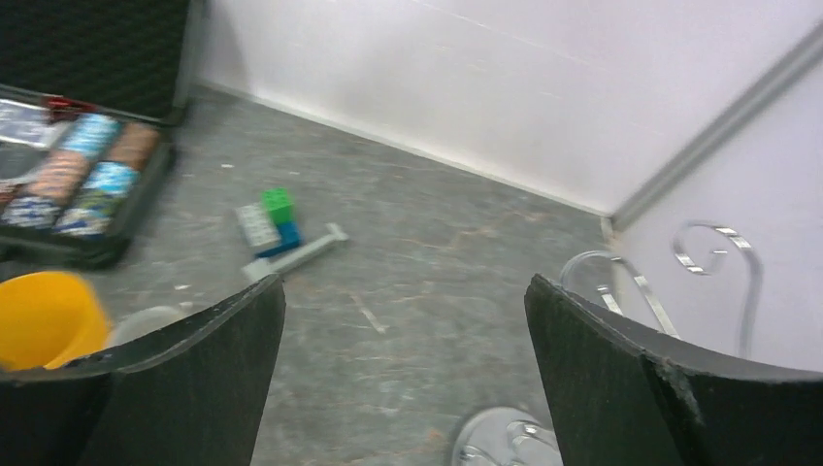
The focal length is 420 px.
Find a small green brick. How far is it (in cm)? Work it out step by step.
Pixel: (279, 206)
Edges: (273, 189), (283, 223)
Apparent span = √((283 − 273)² + (223 − 189)²) = 35 px
Physical span ≈ 4.6 cm
Distance = focal length × physical span / apparent span = 420 × 4.6 / 35 = 55.2 cm
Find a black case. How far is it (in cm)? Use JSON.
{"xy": [101, 52], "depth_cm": 57.1}
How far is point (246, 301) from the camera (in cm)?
11.4
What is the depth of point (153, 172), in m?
0.54
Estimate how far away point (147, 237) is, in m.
0.54
